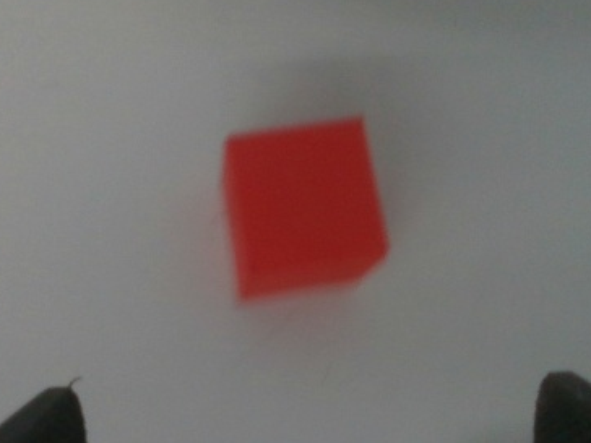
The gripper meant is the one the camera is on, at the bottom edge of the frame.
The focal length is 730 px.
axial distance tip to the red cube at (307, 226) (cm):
13.4
